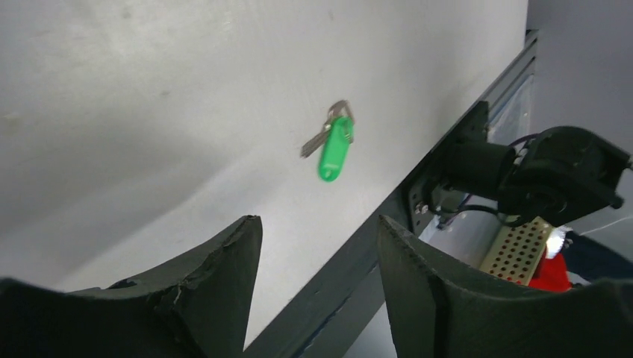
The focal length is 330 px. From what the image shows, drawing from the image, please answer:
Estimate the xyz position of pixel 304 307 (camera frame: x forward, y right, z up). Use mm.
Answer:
(265, -14, -103)

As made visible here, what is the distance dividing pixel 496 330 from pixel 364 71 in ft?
0.72

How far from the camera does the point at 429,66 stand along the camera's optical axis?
1.008 ft

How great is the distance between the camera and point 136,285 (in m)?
0.07

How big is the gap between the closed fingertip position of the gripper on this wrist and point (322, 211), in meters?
0.10

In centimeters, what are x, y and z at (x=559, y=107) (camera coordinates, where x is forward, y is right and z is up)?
(57.6, 42.8, 13.3)

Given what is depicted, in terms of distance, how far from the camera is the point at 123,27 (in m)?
0.13

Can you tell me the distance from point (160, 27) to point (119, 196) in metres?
0.08

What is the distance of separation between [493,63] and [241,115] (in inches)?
14.79

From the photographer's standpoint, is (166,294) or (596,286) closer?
(596,286)

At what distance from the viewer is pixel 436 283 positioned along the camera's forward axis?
74 mm

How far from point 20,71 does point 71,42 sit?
1.9cm

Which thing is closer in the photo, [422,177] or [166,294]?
[166,294]

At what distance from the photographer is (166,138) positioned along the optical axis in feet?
0.50

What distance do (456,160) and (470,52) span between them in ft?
0.40

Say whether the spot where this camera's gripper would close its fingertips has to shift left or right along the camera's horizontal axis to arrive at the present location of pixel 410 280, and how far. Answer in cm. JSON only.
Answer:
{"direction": "right", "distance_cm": 2.7}

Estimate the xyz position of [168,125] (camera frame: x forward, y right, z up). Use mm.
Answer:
(153, -72, 26)

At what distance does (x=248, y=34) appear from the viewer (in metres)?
0.17

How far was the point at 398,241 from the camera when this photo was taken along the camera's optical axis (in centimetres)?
10.8

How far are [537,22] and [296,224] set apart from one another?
0.55 meters

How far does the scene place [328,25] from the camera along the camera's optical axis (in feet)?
0.68

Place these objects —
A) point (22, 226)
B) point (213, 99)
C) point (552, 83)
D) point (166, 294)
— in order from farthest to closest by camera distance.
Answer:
1. point (552, 83)
2. point (213, 99)
3. point (22, 226)
4. point (166, 294)

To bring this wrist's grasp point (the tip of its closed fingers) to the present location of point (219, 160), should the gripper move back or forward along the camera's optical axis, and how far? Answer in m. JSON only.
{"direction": "forward", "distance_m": 0.027}

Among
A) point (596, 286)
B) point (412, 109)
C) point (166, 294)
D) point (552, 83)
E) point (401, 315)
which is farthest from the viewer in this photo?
point (552, 83)

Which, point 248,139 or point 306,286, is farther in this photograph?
point 306,286

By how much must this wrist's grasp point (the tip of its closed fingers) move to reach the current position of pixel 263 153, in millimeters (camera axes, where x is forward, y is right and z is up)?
(46, -34, 35)

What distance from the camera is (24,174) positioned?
0.393 feet
